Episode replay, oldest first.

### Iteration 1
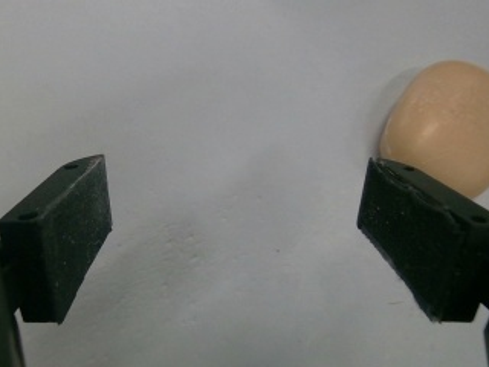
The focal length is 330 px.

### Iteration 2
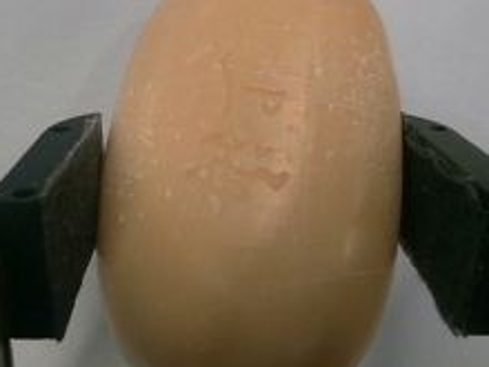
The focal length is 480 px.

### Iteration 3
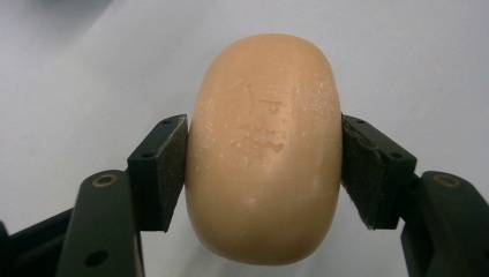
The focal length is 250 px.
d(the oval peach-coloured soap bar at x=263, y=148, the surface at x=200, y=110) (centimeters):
3.0
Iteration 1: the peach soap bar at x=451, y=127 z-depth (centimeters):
16.8
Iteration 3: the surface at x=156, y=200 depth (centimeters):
7.5
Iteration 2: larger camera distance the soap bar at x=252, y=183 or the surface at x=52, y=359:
surface at x=52, y=359
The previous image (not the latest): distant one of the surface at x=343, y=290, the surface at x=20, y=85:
surface at x=20, y=85
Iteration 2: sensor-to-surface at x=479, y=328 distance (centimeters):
8.1
